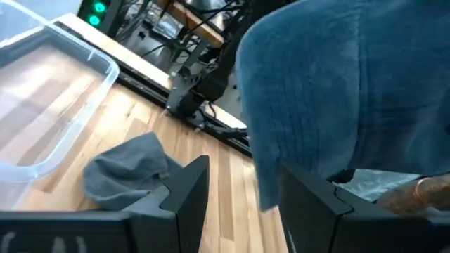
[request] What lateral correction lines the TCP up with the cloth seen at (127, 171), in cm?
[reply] left 19.3 cm
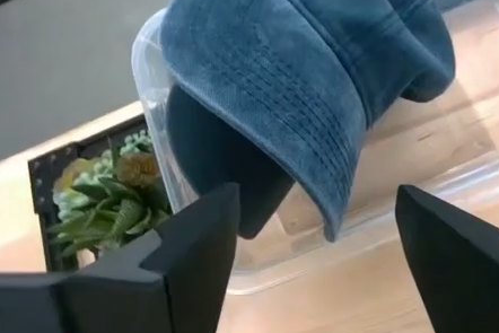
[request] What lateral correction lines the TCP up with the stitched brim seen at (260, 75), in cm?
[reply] left 2.4 cm
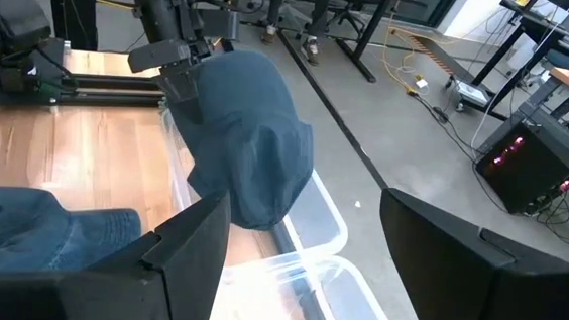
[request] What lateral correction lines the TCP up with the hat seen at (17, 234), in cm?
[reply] left 27.1 cm
